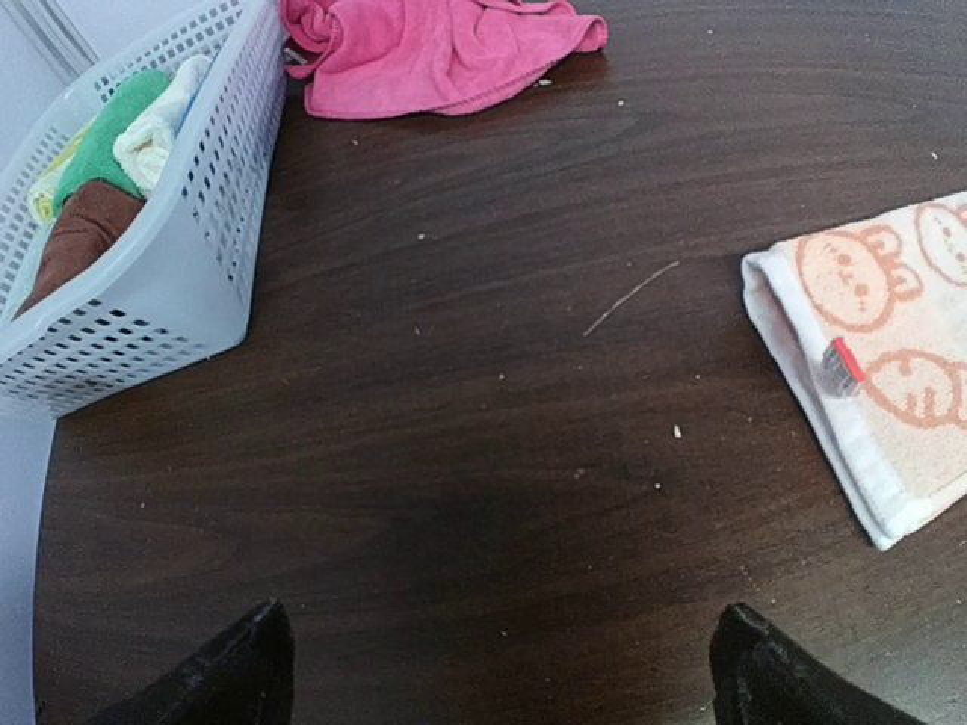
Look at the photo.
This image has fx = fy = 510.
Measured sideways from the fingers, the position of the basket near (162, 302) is 0.14 metres to the left.
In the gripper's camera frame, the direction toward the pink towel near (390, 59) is up.
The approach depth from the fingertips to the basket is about 0.11 metres.
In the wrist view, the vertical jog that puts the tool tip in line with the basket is 0.04 metres up.
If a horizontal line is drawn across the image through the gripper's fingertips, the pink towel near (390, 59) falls above it.
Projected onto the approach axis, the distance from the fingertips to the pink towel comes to 0.32 metres.
